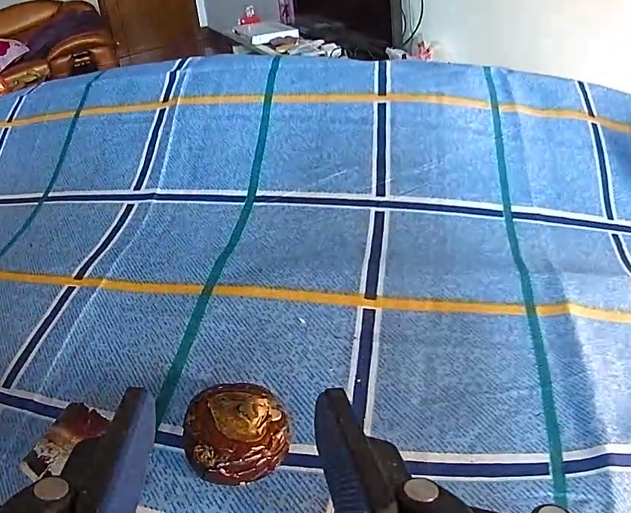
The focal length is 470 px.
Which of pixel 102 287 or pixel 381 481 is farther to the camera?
pixel 102 287

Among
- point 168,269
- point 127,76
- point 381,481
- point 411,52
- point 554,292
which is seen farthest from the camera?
point 411,52

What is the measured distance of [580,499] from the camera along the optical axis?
13.1 centimetres

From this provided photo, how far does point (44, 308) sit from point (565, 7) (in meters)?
1.275

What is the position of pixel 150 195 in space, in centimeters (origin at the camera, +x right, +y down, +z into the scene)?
(-10.6, -4.1, 28.5)

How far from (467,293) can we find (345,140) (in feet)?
0.430

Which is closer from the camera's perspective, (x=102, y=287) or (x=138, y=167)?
(x=102, y=287)

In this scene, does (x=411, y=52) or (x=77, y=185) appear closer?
(x=77, y=185)

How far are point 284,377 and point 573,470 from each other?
12.3cm

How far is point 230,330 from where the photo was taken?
8.01 inches

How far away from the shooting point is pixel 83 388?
0.579ft

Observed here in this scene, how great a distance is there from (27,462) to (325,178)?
0.223 m

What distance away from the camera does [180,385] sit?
0.180 m

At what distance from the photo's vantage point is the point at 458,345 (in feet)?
0.633

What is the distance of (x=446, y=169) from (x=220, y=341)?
0.174m

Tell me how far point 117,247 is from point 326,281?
126mm

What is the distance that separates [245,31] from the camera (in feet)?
6.651

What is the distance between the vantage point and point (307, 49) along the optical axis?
5.653 ft

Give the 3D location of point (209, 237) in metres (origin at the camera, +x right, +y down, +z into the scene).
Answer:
(-0.059, -0.011, 0.256)

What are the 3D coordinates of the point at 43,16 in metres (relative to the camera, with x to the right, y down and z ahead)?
(-2.020, -1.943, 2.810)

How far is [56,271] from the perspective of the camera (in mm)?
237

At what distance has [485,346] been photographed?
7.51 inches

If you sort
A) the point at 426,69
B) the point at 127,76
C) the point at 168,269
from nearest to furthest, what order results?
the point at 168,269 → the point at 426,69 → the point at 127,76
